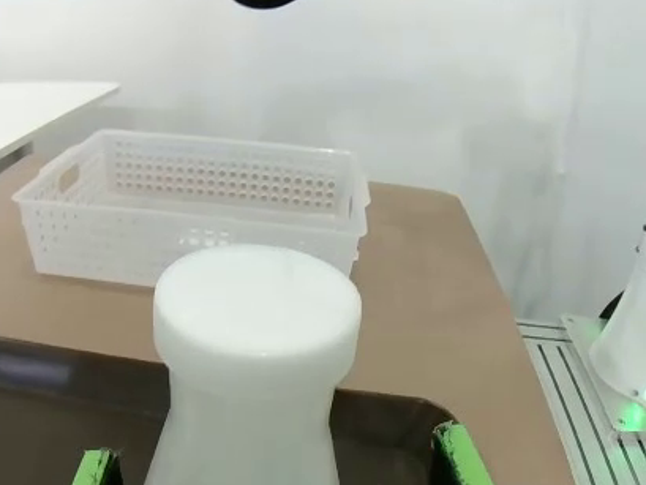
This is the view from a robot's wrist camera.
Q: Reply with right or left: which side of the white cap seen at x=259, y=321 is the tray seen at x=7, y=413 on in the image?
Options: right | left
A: left
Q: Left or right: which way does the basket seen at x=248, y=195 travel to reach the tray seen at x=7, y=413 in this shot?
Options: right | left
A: left
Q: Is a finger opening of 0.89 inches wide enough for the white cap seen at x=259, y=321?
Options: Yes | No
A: No
